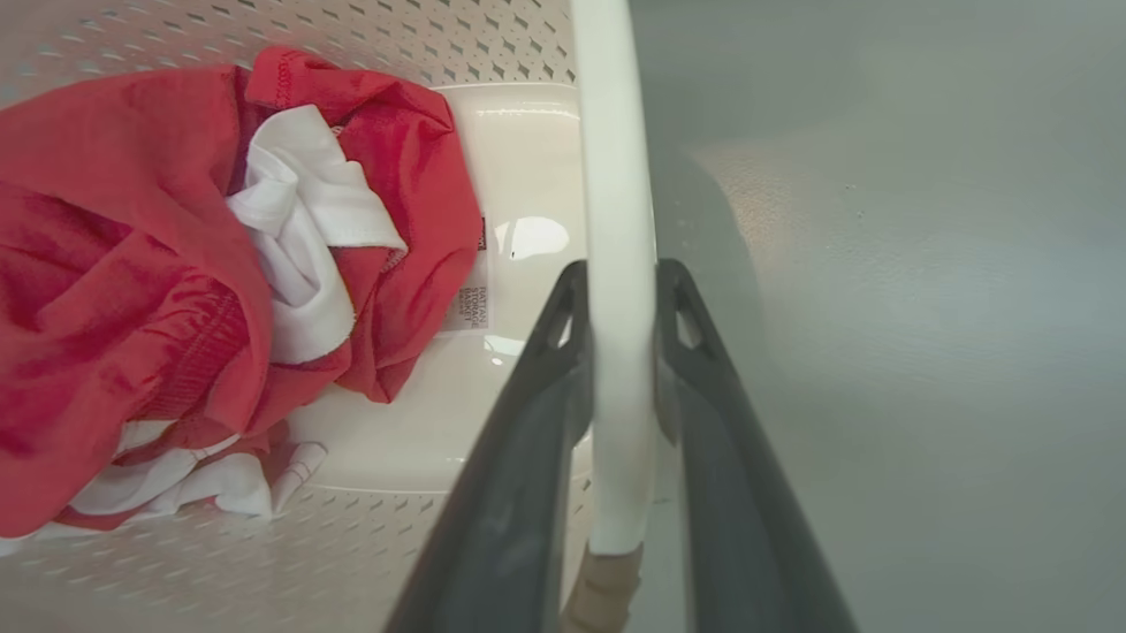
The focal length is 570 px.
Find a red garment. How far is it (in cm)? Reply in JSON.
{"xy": [94, 329], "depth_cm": 17.6}
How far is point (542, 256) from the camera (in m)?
0.246
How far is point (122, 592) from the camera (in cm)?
18.9
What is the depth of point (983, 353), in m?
0.207
